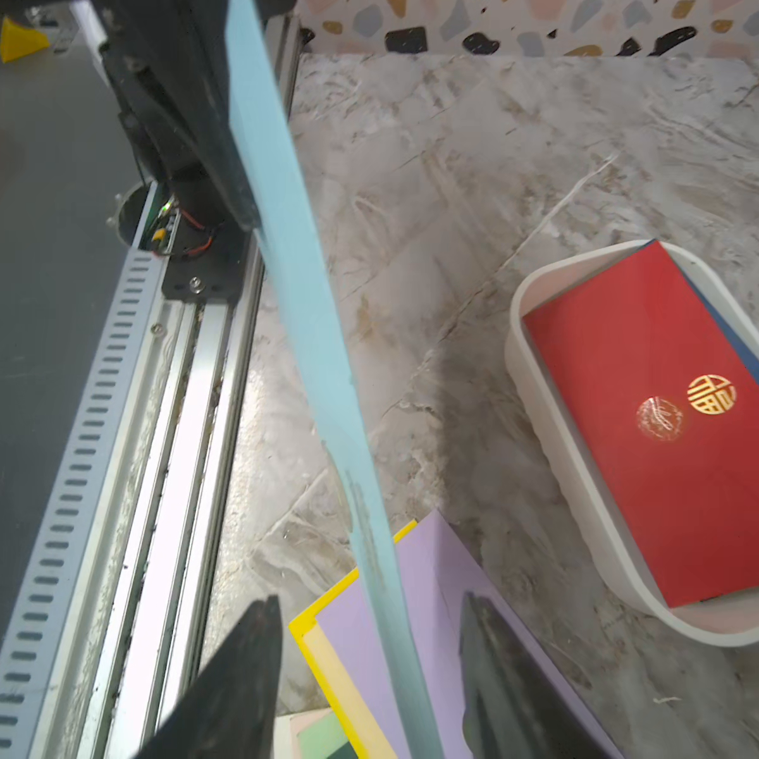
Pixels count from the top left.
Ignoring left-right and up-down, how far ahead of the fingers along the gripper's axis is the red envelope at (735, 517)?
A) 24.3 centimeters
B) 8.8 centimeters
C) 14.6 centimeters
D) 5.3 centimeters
C
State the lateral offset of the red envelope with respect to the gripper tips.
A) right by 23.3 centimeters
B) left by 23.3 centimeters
A
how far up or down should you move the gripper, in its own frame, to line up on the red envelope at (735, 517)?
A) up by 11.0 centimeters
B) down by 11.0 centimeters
B
